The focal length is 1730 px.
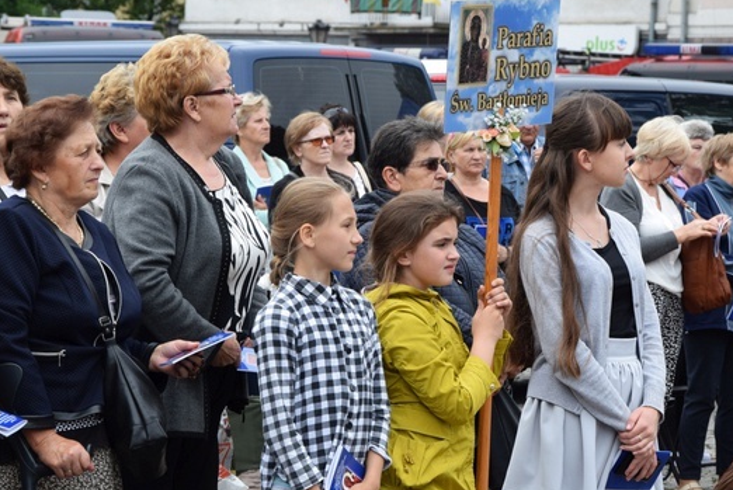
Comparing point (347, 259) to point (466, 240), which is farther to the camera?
point (466, 240)

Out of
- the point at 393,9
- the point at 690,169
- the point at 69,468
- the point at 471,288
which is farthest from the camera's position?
the point at 393,9

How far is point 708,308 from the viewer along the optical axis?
907 cm

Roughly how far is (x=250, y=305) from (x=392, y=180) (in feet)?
4.51

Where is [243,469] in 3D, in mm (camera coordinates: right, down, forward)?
(-571, 1045, 8070)

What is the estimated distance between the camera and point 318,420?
506 centimetres

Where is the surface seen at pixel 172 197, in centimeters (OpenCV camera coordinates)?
(-63, -15, 559)

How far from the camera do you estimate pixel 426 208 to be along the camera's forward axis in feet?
17.7

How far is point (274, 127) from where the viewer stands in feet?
37.7

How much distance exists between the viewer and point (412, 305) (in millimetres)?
5363

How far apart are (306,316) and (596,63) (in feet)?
72.4

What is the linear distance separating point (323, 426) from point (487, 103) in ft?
5.19

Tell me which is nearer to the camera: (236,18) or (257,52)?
(257,52)

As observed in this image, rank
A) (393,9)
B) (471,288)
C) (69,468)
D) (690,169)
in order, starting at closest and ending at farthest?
1. (69,468)
2. (471,288)
3. (690,169)
4. (393,9)

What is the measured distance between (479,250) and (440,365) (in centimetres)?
132

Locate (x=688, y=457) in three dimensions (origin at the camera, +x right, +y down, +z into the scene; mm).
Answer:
(1775, 1168, 9500)

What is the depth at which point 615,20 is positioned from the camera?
118ft

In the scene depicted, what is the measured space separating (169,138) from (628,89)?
12.0 metres

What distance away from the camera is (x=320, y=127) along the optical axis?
9714mm

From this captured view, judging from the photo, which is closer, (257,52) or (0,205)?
(0,205)

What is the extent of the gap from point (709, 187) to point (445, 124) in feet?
12.9

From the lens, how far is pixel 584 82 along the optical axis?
1683 cm

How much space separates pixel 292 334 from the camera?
5060 millimetres
